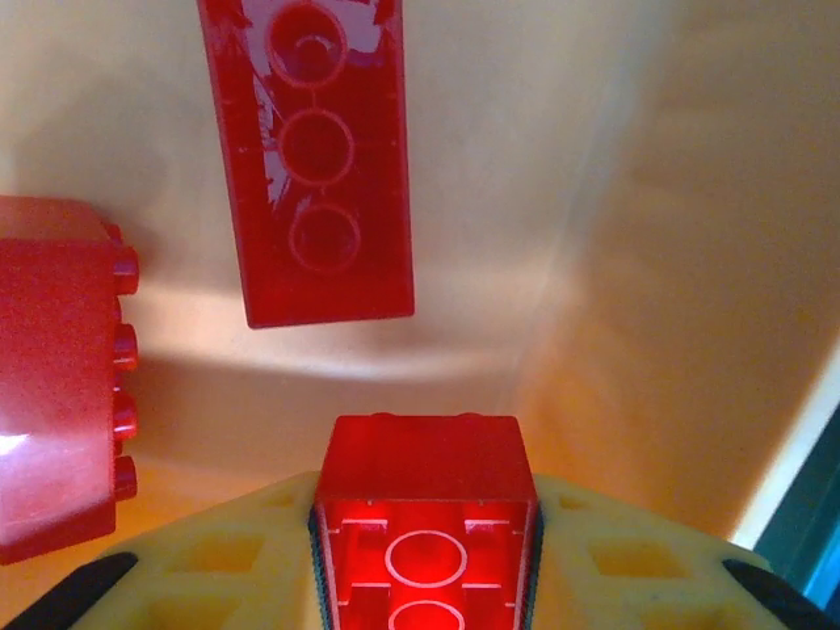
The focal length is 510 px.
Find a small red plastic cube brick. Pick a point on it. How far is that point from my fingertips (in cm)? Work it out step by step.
Where the fingertips would meet: at (426, 502), depth ≈ 9.3 cm
Small red plastic cube brick: at (424, 512), depth ≈ 7.8 cm
Ahead = object depth - fingertip depth = 7.8 - 9.3 = -1.5 cm
Right of the fingertips ≈ -0.1 cm
Down from the fingertips ≈ -0.4 cm
Total distance = √(ahead² + right² + down²) = √((-1.5)² + (-0.1)² + (-0.4)²) = 1.6 cm
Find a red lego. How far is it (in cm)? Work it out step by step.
Location: (305, 71)
Edges: (226, 164), (406, 156)
Span in pixels = √((406 - 226)² + (164 - 156)²) = 180 px
Actual span ≈ 3.1 cm
Distance from the camera = focal length · actual span / span in pixels = 510 · 3.1 / 180 = 8.8 cm
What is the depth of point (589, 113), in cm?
11.6
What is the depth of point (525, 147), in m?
0.116
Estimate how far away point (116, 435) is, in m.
0.099
